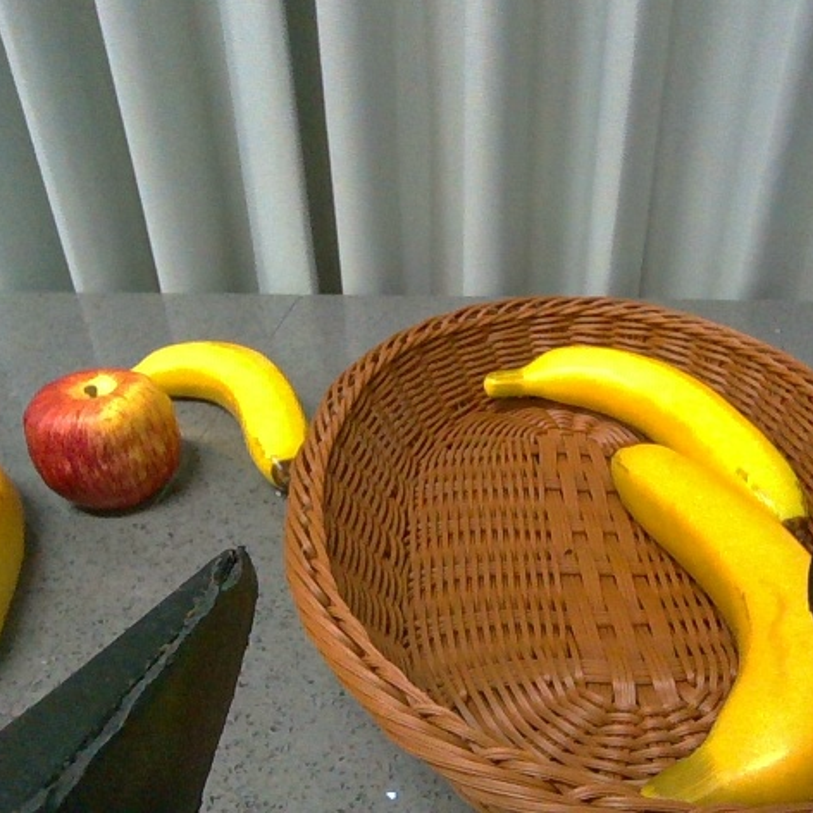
1. Looking at the fingertips, which is closer: the yellow banana seen at (629, 386) or the wicker basket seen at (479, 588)?
(1) the yellow banana
(2) the wicker basket
2
2. Under 70 cm from my fingertips to the red apple?
(1) No
(2) Yes
2
